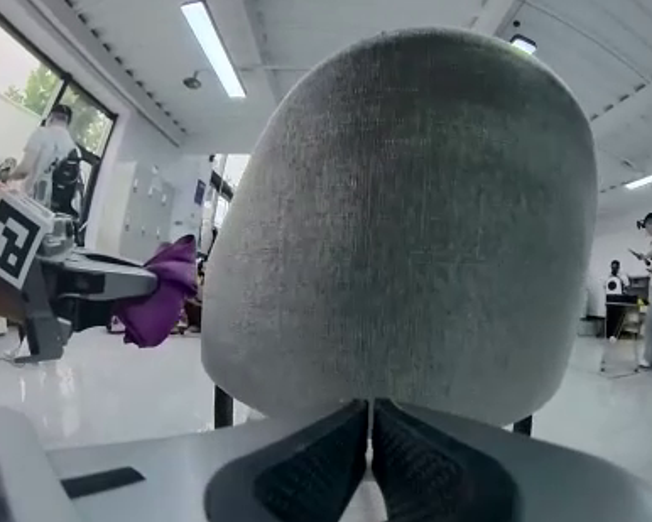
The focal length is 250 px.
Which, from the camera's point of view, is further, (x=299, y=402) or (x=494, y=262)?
(x=299, y=402)

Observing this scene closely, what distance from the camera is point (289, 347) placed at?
0.16m

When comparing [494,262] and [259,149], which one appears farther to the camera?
[259,149]

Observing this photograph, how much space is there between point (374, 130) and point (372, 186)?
1.28 inches

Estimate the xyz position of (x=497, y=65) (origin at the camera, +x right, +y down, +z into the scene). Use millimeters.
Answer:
(98, -124, 113)

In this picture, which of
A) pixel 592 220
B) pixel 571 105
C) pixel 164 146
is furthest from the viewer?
pixel 164 146

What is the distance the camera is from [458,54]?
117 mm

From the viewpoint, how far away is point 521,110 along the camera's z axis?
11.6 cm

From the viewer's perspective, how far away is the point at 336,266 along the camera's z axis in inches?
5.73

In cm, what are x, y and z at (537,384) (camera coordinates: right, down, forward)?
(16.3, 9.8, 14.4)

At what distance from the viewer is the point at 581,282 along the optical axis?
0.472 feet

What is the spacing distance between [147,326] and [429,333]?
281 millimetres

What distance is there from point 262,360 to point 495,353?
0.16 meters

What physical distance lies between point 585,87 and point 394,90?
340.4 centimetres

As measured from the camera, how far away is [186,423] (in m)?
1.01

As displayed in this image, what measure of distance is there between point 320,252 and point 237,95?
313.9 cm

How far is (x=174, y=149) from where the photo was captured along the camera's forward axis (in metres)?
4.00

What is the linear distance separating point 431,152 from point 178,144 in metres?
5.00

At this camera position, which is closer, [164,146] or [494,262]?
[494,262]

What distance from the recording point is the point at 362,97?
136 mm

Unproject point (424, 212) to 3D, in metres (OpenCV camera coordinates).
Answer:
(0.052, -0.027, 0.129)

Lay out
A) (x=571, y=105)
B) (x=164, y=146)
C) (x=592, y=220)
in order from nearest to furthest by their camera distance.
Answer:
(x=571, y=105) < (x=592, y=220) < (x=164, y=146)

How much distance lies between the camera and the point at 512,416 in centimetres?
14.4
